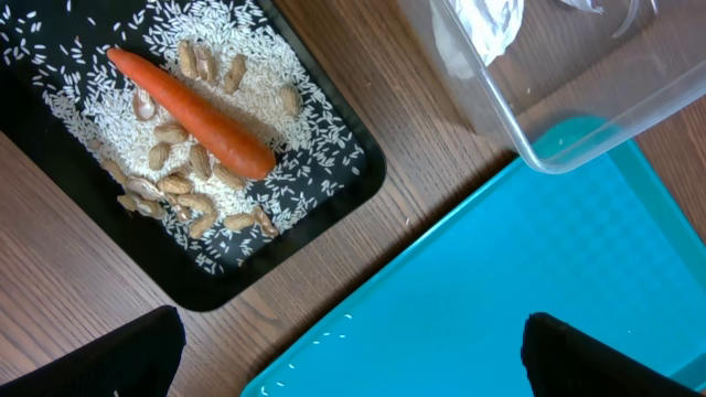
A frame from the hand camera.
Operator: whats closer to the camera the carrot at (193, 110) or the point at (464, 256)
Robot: The carrot at (193, 110).
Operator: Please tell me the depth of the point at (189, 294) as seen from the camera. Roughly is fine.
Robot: 11 inches.
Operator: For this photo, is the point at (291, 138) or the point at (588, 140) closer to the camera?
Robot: The point at (588, 140).
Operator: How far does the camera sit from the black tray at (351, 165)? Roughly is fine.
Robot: 11 inches.
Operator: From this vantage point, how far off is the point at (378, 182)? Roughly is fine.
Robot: 11 inches.
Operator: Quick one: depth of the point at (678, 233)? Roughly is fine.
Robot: 12 inches.
